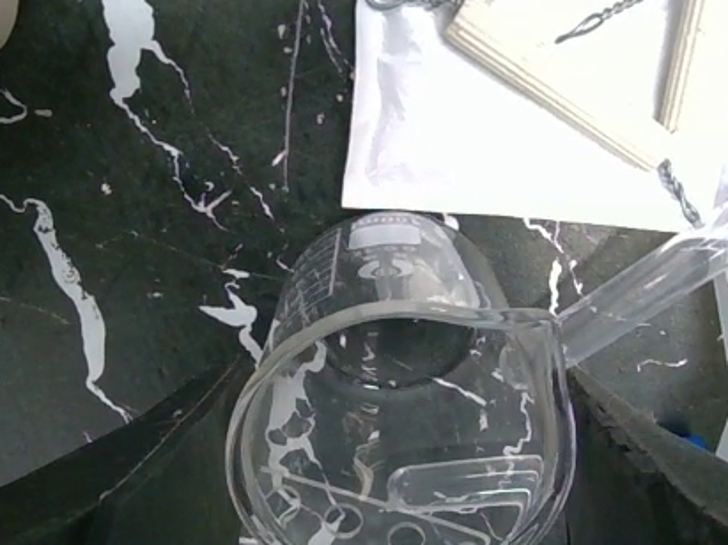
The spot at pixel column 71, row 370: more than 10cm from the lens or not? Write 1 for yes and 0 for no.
1
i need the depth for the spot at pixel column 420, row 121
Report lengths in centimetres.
17.0cm
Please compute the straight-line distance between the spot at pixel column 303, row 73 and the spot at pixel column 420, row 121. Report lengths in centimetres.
2.8cm
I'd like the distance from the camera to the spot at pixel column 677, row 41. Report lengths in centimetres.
15.9cm
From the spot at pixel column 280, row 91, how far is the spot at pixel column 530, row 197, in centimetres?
6.2cm
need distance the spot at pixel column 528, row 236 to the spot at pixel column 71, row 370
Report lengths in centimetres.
12.1cm
